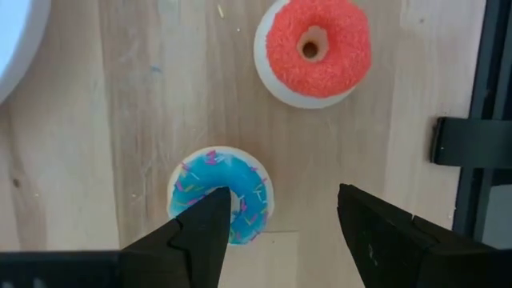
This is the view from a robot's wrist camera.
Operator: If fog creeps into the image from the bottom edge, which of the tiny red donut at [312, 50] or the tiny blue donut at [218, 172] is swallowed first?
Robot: the tiny blue donut
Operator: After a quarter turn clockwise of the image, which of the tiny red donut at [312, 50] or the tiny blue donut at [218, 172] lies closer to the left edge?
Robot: the tiny blue donut
